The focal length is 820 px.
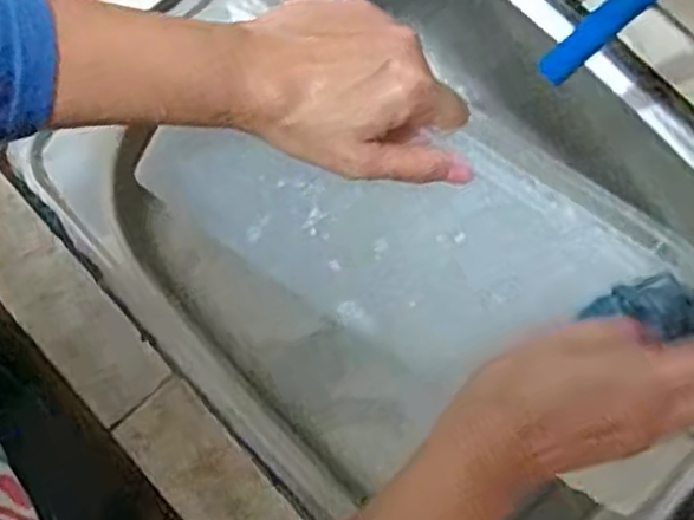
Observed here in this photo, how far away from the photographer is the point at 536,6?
2.168 ft

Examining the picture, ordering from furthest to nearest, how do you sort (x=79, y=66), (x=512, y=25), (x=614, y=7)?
(x=512, y=25), (x=614, y=7), (x=79, y=66)

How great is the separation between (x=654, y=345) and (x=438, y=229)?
0.118 m

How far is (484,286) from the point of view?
0.449 metres

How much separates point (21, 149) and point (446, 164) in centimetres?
29.6

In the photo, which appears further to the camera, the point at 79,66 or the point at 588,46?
the point at 588,46

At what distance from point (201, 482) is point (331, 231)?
0.186 meters

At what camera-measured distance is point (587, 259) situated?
0.430m

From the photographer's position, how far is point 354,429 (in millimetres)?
658

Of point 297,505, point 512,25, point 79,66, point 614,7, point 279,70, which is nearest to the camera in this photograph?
point 79,66

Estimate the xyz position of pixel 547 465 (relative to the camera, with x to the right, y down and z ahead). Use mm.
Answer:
(95, 97, 415)

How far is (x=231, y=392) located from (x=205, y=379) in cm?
2.0

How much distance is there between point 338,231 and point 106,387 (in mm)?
191

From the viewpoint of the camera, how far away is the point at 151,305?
55.1 centimetres

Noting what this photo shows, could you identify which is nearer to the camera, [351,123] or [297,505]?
[351,123]

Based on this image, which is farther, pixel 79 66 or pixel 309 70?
pixel 309 70

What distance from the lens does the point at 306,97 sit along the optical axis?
39.2 cm

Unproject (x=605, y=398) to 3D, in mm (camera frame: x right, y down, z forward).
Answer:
(119, 64, 405)

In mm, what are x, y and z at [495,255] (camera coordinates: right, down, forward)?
(77, -3, 444)

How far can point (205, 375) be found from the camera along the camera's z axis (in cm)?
55.2

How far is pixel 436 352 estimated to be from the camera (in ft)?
1.514

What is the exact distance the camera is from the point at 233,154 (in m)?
0.447
